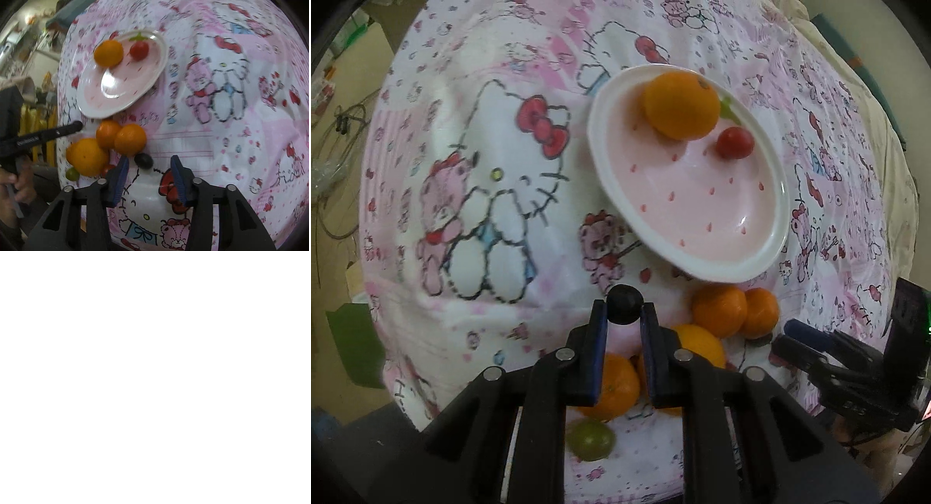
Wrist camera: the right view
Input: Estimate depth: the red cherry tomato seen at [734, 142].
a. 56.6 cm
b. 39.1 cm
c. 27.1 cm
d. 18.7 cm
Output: d
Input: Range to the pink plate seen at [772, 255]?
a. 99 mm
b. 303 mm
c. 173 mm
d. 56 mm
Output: c
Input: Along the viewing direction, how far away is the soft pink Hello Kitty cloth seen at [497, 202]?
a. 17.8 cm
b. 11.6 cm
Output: b
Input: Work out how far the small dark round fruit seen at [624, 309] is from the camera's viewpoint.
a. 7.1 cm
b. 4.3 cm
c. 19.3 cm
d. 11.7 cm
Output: d
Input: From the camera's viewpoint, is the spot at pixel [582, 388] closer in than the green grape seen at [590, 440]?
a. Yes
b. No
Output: a
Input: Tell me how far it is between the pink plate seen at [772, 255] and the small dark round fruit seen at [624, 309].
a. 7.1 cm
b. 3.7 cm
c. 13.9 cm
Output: c
